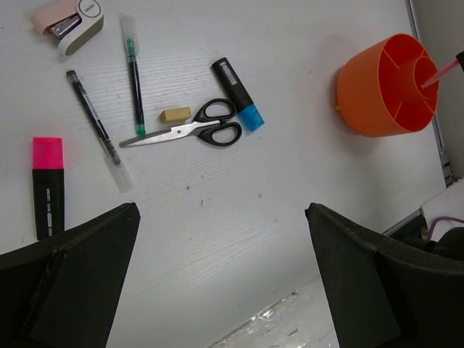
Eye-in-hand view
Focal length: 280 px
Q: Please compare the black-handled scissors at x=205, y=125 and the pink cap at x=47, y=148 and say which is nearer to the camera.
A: the pink cap
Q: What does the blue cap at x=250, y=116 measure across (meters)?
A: 0.025m
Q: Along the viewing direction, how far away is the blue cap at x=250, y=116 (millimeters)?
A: 389mm
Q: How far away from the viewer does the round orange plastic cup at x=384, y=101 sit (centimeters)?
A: 43.1cm
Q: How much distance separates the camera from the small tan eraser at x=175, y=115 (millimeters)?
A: 336mm
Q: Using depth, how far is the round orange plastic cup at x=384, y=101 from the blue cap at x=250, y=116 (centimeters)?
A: 21.5cm
